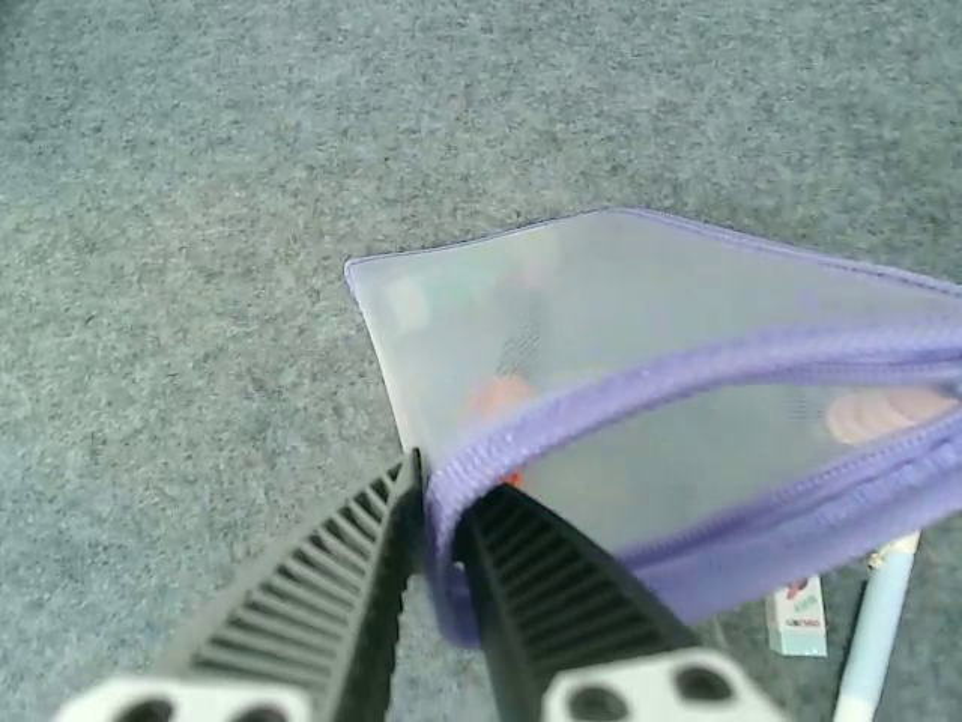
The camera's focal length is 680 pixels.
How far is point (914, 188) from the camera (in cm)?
30.5
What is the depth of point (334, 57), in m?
0.34
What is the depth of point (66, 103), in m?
0.34
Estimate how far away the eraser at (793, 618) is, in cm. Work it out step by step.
True span ≈ 2.1 cm
Endpoints: (766, 621), (823, 616)
Span in the image = √((823 - 766)² + (621 - 616)²) = 57 px
Distance from the camera = focal length × true span / span in the image = 680 × 2.1 / 57 = 25.1 cm
